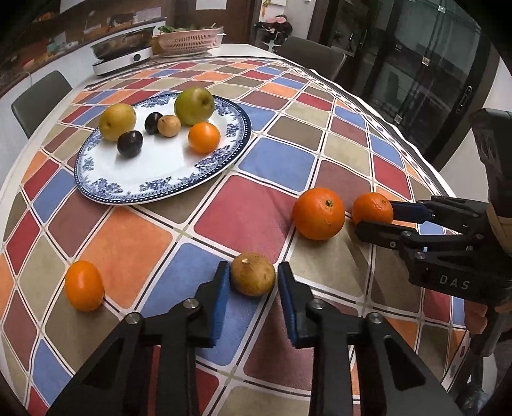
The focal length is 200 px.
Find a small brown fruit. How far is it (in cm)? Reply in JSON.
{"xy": [253, 275], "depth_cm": 10.8}
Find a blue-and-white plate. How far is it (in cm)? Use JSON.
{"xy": [166, 168], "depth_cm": 17.1}
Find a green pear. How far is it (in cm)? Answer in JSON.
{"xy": [194, 106], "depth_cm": 18.8}
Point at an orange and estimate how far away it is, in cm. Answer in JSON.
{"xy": [203, 135], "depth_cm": 16.9}
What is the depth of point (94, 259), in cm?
11.6
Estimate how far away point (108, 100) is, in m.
0.272
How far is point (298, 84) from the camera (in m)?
0.382
